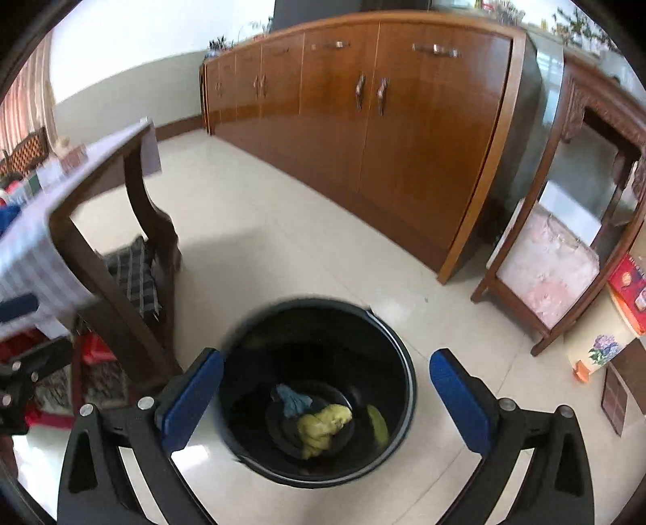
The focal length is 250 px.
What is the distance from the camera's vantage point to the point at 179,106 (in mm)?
1789

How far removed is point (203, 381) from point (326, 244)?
0.73 metres

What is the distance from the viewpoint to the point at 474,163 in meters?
0.47

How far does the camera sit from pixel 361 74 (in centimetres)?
55.8

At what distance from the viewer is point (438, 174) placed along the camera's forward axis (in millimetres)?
563

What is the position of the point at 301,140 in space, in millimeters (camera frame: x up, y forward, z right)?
(588, 937, -106)

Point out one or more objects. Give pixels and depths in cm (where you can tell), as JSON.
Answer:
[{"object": "long wooden cabinet", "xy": [384, 133], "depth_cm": 62.5}, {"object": "black round bin", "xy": [319, 387], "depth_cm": 46.3}, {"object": "carved wooden stand", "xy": [544, 165]}, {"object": "blue scrap", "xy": [294, 400], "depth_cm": 43.3}]

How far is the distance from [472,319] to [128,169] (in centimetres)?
101.2

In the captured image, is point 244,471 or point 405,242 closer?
point 244,471

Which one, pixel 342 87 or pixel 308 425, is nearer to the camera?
pixel 308 425

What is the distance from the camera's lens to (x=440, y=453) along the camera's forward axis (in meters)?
0.37

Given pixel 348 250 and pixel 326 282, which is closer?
pixel 326 282

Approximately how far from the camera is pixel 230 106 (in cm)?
132.1

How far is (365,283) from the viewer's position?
68.7cm

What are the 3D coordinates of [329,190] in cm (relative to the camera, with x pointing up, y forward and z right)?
(35.3, 95.8, 1.4)

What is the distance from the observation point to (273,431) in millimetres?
390

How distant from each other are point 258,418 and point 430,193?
0.67 m

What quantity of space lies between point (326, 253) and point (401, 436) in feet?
1.99
